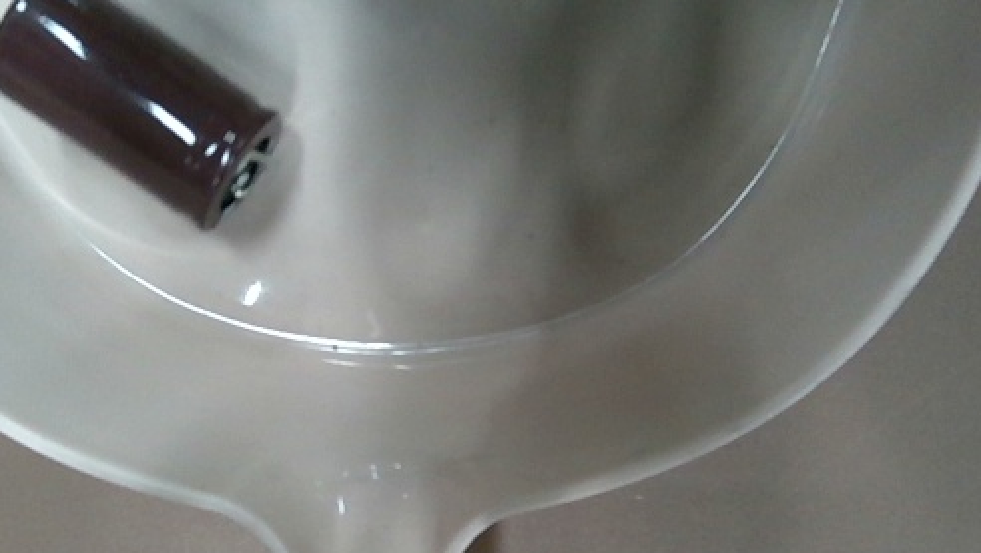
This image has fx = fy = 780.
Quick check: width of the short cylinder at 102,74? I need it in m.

0.028 meters wide.

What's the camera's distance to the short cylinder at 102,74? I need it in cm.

Roughly 15.4 centimeters.

